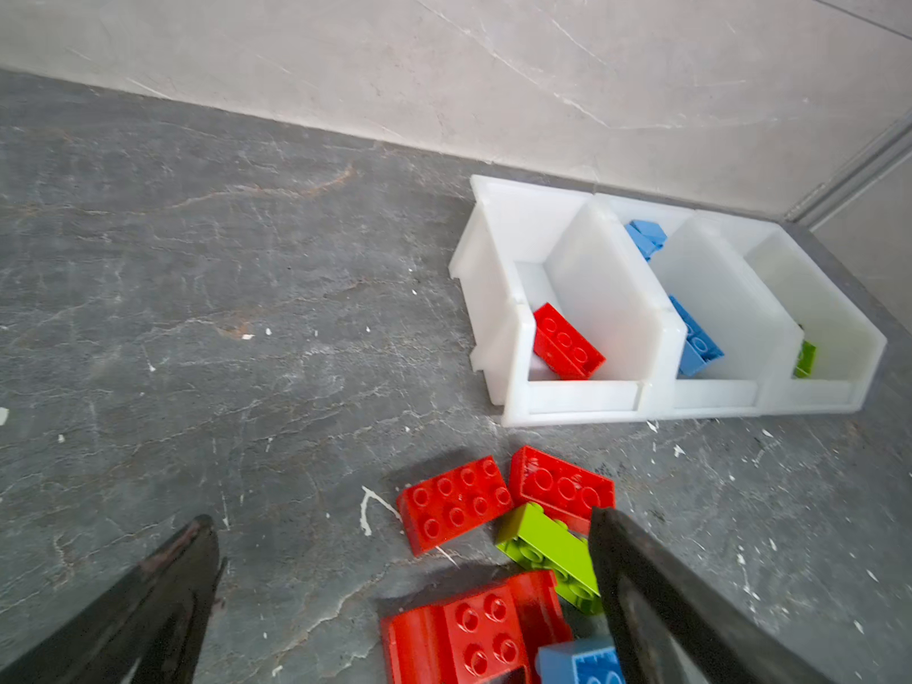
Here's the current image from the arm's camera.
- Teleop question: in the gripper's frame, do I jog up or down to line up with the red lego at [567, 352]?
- In the end effector's frame, pointing straight at the red lego at [567, 352] requires the gripper to move down.
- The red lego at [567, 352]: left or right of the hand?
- Right, no doubt.
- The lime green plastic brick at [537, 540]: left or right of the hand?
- Right, no doubt.
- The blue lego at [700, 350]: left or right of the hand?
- Right, no doubt.
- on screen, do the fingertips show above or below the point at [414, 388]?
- In the photo, the fingertips are below the point at [414, 388].
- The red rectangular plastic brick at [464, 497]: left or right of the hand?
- Right, no doubt.
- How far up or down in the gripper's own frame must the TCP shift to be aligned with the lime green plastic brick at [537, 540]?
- The up/down offset of the lime green plastic brick at [537, 540] from the tool axis, in the end effector's frame, is 10.5 cm down.
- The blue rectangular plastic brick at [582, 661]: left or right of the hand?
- Right, no doubt.
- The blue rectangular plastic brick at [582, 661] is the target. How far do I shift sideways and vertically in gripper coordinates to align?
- Shift 8.0 cm to the right and 12.0 cm down.
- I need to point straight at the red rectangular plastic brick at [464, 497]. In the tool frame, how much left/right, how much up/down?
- The sideways and vertical offset from the gripper's axis to the red rectangular plastic brick at [464, 497] is 3.4 cm to the right and 9.9 cm down.
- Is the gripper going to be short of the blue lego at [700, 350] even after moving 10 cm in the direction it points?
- Yes
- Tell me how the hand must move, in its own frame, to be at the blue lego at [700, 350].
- The fingertips will meet the blue lego at [700, 350] after a gripper-frame move of 24.8 cm to the right, 7.5 cm down and 21.4 cm forward.
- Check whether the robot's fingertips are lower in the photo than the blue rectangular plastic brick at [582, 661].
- No.
